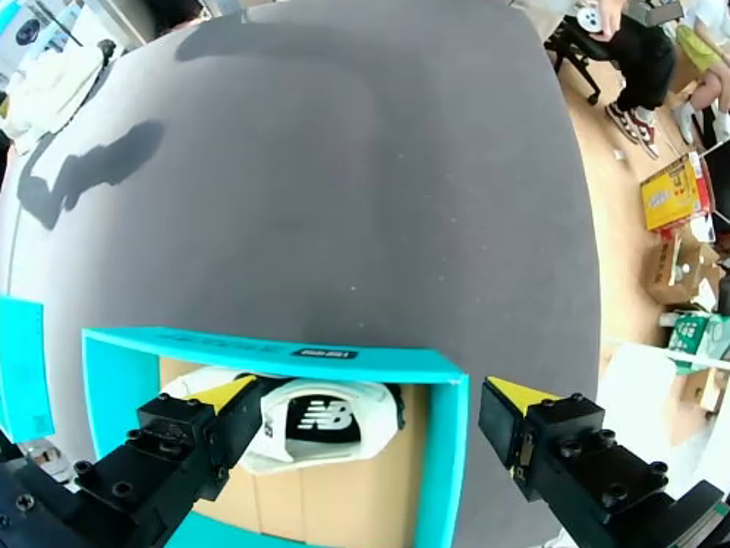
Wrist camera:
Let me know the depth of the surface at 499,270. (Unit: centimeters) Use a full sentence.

Relative to the camera, the surface at 499,270 sits at a depth of 34.2cm.

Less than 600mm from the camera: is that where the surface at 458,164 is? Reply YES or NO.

YES

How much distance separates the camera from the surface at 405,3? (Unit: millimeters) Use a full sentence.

The surface at 405,3 appears at a camera distance of 410mm.

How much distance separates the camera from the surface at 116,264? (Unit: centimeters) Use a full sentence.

The camera is separated from the surface at 116,264 by 38.0cm.

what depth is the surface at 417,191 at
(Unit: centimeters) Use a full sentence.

The surface at 417,191 lies at roughly 36.0cm from the camera.

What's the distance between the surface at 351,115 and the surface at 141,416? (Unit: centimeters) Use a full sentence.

The segment joining the surface at 351,115 and the surface at 141,416 has a length of 40.9cm.

